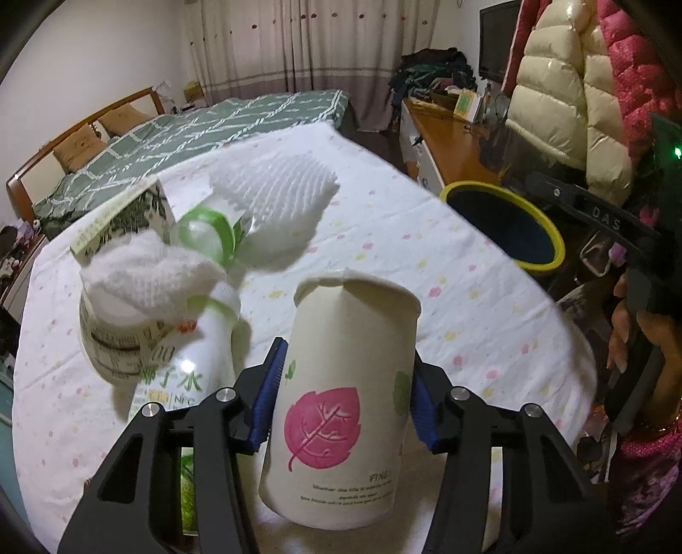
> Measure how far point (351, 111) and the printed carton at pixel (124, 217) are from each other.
202.7 cm
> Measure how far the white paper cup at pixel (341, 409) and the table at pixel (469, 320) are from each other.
14.8 cm
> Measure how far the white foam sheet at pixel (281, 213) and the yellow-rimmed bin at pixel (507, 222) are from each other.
44.4 cm
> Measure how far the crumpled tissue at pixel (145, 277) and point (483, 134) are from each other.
153.7 cm
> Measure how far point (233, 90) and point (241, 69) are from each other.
29.4 cm
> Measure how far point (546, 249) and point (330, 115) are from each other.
120.9 cm
